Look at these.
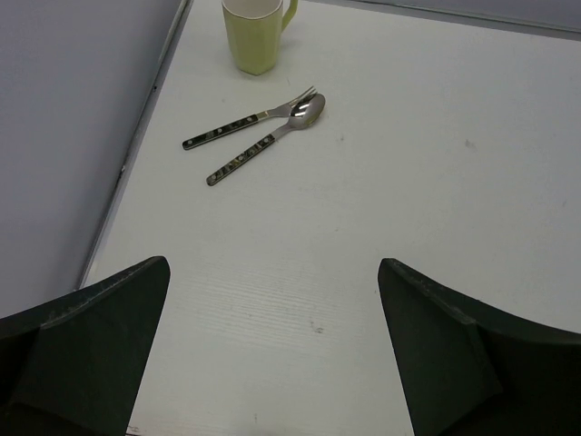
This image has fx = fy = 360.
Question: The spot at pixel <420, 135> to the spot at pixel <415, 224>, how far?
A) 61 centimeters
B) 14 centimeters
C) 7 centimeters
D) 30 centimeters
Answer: B

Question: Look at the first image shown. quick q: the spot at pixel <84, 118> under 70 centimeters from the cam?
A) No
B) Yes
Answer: B

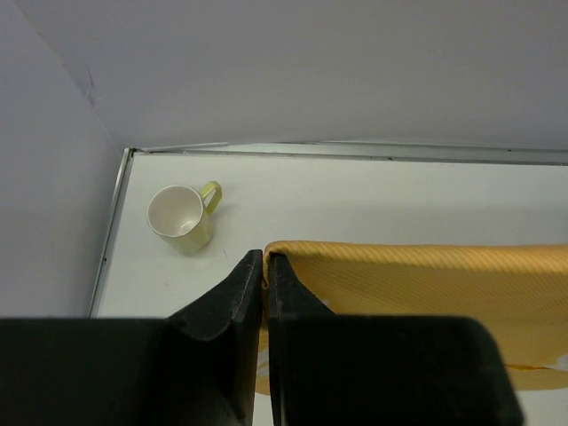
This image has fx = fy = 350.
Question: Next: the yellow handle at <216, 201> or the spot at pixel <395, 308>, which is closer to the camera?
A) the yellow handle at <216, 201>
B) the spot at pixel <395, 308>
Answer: B

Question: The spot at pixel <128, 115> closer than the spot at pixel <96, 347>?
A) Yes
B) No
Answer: B

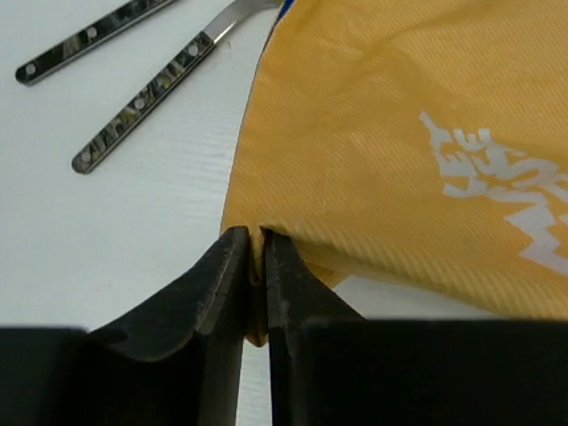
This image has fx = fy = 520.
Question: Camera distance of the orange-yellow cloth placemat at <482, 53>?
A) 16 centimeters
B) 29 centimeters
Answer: B

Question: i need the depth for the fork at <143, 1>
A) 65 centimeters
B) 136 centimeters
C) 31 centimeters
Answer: C

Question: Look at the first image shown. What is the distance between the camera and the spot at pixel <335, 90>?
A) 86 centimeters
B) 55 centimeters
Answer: B

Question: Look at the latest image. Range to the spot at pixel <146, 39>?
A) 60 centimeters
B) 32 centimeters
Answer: B

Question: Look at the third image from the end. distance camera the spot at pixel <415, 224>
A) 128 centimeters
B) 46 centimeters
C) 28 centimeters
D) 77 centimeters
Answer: B

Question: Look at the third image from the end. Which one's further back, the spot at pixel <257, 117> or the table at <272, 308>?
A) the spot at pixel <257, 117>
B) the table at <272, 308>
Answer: A

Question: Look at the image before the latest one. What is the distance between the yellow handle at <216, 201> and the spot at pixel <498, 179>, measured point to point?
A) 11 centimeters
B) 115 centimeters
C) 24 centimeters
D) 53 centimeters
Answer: D

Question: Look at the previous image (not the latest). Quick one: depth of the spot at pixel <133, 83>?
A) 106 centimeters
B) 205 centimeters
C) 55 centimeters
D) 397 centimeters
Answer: C

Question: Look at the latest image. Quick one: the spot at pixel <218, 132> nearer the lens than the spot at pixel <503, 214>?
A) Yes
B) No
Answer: B

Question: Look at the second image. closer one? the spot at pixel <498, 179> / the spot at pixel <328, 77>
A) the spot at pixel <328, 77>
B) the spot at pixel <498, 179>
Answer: A

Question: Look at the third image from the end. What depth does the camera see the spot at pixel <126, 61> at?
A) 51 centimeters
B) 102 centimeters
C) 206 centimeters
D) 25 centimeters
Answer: A

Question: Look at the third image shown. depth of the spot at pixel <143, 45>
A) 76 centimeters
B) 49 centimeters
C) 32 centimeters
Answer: C

